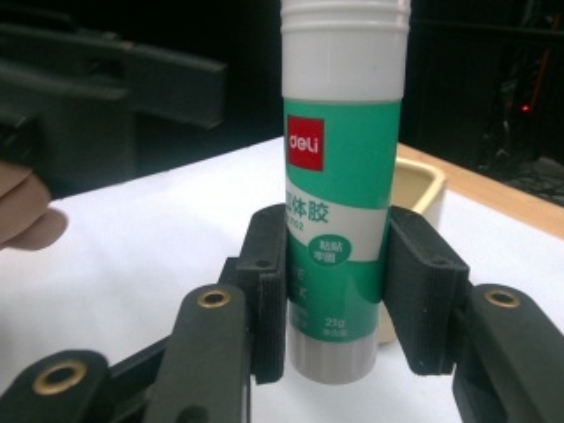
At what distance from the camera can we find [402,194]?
27.6cm

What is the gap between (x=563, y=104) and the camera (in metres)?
1.750

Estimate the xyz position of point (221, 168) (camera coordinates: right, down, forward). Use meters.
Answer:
(-0.082, -0.059, 0.523)

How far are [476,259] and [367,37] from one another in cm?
32.5

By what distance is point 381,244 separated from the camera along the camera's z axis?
0.088 metres

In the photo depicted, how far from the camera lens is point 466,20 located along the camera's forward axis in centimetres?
134.6

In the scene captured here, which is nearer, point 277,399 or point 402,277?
point 402,277

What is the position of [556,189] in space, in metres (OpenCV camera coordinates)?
(1.301, -0.105, 1.767)

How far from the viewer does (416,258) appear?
7.4cm

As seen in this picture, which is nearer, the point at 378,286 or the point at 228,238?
the point at 378,286

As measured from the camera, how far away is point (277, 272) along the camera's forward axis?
71mm

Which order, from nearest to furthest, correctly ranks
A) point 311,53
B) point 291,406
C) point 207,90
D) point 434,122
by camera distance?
point 311,53 → point 207,90 → point 291,406 → point 434,122

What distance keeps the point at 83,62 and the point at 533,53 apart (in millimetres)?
2151

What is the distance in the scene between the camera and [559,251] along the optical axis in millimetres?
348

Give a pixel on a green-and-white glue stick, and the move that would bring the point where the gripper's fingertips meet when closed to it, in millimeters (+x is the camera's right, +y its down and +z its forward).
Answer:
(342, 177), offset (1, -14, -33)

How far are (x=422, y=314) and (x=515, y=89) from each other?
7.046 ft

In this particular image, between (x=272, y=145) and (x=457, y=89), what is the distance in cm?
114.4

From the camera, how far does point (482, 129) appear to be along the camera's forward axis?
1.526 m
